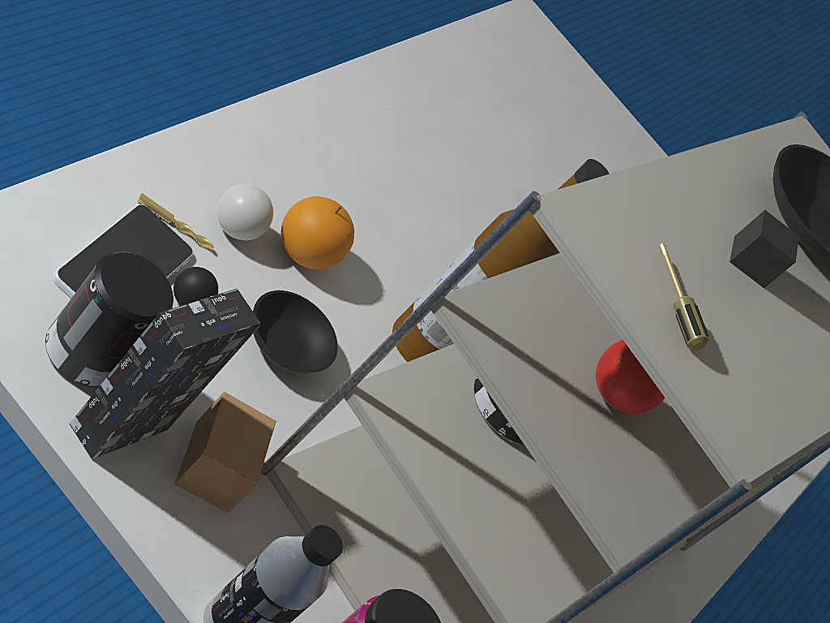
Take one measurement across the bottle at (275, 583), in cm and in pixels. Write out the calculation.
Physical size ≈ 5.7 cm
Opposite edges: (254, 560), (302, 611)
Size in pixels = √((302 − 254)² + (611 − 560)²) = 70 px
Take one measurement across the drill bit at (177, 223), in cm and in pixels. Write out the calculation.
Physical size ≈ 8.7 cm
Opposite edges: (139, 196), (212, 248)
Size in pixels = √((212 − 139)² + (248 − 196)²) = 90 px
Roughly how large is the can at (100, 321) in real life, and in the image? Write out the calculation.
Physical size ≈ 12.6 cm
Opposite edges: (56, 368), (154, 264)
Size in pixels = √((154 − 56)² + (368 − 264)²) = 143 px
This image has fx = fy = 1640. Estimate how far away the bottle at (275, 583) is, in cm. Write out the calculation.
Distance from the camera = focal length × physical size ÷ size in pixels = 1640 × 5.7 ÷ 70 = 133.5 cm
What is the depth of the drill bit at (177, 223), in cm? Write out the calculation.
Distance from the camera = focal length × physical size ÷ size in pixels = 1640 × 8.7 ÷ 90 = 158.5 cm
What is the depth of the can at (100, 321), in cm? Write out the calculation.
Distance from the camera = focal length × physical size ÷ size in pixels = 1640 × 12.6 ÷ 143 = 144.5 cm
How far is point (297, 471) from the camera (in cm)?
151.3
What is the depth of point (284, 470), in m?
1.504
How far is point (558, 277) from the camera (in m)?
1.441
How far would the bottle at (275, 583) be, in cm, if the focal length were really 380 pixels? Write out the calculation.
Distance from the camera = focal length × physical size ÷ size in pixels = 380 × 5.7 ÷ 70 = 30.9 cm
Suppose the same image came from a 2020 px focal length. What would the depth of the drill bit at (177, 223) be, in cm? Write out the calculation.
Distance from the camera = focal length × physical size ÷ size in pixels = 2020 × 8.7 ÷ 90 = 195.3 cm
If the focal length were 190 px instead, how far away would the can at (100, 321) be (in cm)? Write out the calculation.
Distance from the camera = focal length × physical size ÷ size in pixels = 190 × 12.6 ÷ 143 = 16.7 cm
